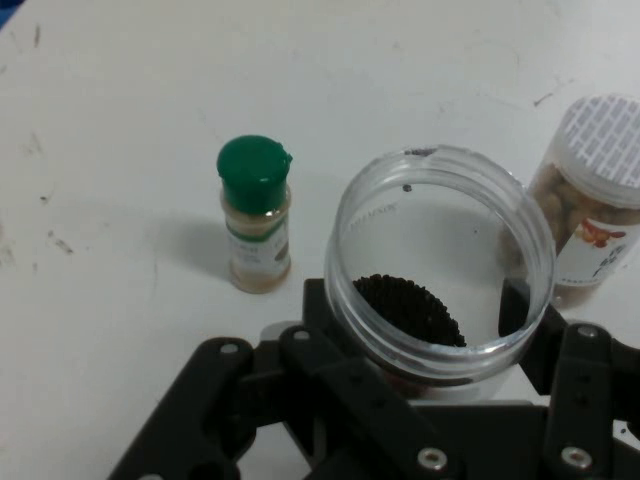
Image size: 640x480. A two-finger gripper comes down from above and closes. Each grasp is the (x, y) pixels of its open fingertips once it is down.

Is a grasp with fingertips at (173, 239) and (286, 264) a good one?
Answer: No

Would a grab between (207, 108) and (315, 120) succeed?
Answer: No

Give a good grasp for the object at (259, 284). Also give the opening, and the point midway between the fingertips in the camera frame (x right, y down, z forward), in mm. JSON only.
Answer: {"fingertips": [[202, 203], [314, 194]], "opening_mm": 60, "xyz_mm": [-33, -22, 325]}

